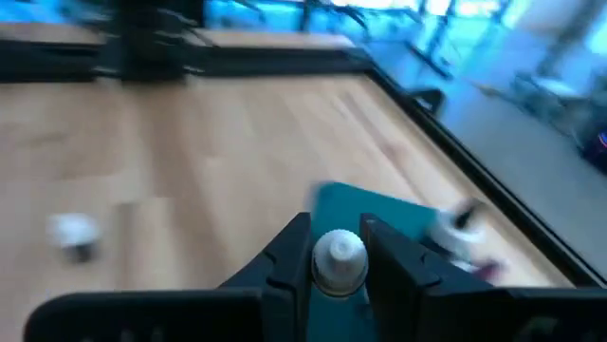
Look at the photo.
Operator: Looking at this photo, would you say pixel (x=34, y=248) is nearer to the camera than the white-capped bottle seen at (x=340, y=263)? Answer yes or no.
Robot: no
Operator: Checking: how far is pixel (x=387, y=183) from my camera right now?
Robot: 14.3 inches, roughly.
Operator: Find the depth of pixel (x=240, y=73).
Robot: 18.6 inches.
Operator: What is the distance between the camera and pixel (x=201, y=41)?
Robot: Estimated at 18.8 inches.
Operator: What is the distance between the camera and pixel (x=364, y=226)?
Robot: Pixel (x=364, y=226) sits about 3.7 inches away.
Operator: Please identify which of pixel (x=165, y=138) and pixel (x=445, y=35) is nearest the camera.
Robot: That would be pixel (x=165, y=138).
